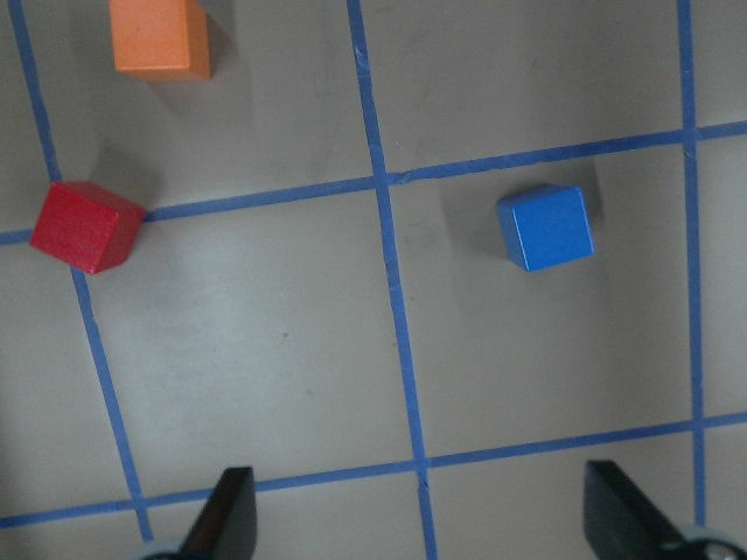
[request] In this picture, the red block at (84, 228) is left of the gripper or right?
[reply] left
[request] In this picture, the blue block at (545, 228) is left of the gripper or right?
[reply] right
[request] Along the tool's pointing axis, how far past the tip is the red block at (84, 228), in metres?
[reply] 0.222
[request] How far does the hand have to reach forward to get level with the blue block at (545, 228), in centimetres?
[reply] 22.3
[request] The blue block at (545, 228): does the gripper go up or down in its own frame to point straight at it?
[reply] up
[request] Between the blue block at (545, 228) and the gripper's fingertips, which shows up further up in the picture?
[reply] the blue block at (545, 228)
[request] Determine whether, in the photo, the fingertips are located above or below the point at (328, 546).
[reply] above
